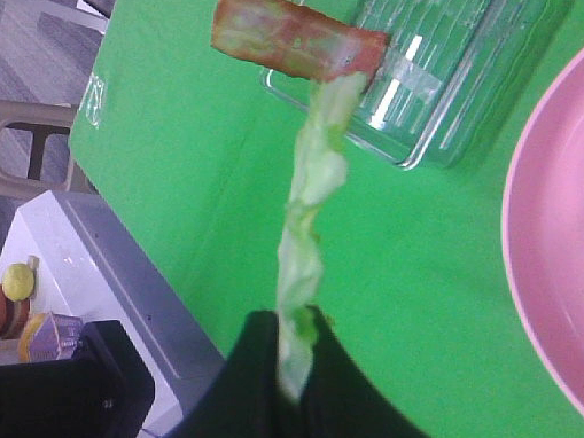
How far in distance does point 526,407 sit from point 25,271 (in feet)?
3.904

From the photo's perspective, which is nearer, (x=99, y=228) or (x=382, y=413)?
(x=382, y=413)

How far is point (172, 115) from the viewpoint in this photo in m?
0.532

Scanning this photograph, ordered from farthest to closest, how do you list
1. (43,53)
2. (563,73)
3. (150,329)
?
(43,53), (150,329), (563,73)

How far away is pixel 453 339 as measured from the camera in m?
0.320

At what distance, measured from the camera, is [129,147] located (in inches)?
22.88

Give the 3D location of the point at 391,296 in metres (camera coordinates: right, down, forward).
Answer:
(0.060, 0.047, 0.351)

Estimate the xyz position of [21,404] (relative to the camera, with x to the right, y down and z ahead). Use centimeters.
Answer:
(-20.6, 14.1, 43.8)

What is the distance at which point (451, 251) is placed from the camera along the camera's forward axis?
327mm

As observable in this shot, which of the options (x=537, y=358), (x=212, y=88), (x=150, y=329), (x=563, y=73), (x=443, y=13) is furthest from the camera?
(x=150, y=329)

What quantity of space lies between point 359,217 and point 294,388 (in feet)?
0.928

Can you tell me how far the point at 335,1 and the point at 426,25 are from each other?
8.0 centimetres

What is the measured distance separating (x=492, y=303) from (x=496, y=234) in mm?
36

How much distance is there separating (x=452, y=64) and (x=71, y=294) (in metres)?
1.045

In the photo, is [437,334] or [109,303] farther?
[109,303]

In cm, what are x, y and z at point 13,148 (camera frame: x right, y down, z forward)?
(-109.8, -27.8, 223.3)

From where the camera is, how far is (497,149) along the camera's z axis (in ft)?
1.032

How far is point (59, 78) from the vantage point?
246.9 cm

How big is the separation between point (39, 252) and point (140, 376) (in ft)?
2.959

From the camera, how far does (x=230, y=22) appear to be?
0.352 metres

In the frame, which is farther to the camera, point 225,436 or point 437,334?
point 437,334

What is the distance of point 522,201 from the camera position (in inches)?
10.79

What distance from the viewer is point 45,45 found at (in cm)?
260.2
